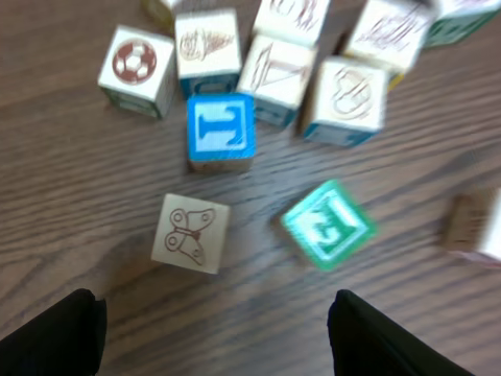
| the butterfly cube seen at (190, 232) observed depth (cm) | 14.9 |
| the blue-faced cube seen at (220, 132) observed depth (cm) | 15.3 |
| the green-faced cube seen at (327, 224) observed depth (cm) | 14.5 |
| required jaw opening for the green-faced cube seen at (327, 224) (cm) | 3.1 |
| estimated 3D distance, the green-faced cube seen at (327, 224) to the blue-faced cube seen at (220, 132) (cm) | 6.1 |
